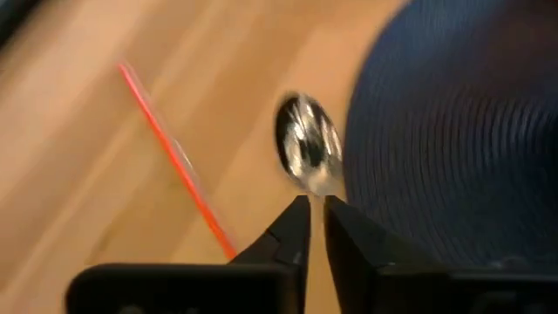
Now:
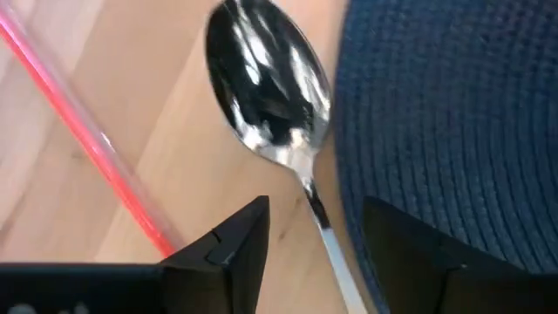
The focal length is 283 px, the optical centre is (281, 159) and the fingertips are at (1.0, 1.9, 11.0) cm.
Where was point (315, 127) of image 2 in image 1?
[333, 164]
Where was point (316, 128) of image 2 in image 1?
[334, 165]
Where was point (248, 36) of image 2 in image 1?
[302, 115]
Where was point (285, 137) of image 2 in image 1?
[314, 173]
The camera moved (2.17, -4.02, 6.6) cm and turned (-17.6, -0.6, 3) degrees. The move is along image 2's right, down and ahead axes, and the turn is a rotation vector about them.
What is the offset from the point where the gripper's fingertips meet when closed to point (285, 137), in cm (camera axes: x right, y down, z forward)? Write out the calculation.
Same point in image 1: (314, 173)
Lens distortion: small
Corrected for the turn = (314, 173) rotated by (17.6, 0.6, -3) degrees = (317, 82)
Disparity in y = 82 - 137 = -55 px
Pixels from centre = 82 - 159 = -77 px
Depth = (focal length * move down - pixels from centre * move ahead) / disparity = (283 * (-4.02) - (-77) * 6.6) / (-55) = (-1137.66 - (-508.2)) / (-55) = -629.46 / (-55) = 11.4 cm
Right of the camera = (x - centre x) * depth / focal length = (285 - 281) * 11.4 / 283 = 0.2 cm
Down from the camera = (y - centre y) * depth / focal length = (137 - 159) * 11.4 / 283 = -0.9 cm
From the fingertips = (right, down, depth) - fingertips = (0.2, -0.9, 11.4) - (1.0, 1.9, 11.0) = (-0.8, -2.8, 0.4) cm
Between the fingers? no
